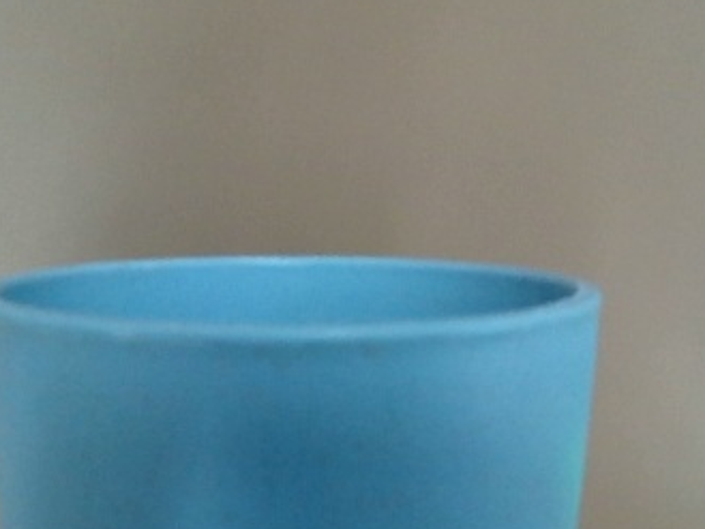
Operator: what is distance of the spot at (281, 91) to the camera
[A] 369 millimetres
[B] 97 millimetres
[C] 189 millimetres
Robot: A
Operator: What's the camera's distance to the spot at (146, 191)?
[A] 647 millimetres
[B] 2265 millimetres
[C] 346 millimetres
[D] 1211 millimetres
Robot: C
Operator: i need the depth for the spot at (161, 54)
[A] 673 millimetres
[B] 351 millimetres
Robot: B
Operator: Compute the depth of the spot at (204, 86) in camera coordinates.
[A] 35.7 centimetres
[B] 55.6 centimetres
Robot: A
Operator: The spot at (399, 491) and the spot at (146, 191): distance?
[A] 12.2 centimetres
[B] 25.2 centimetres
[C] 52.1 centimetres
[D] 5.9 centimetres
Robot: B
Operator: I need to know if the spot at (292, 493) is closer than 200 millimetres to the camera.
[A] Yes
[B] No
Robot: A
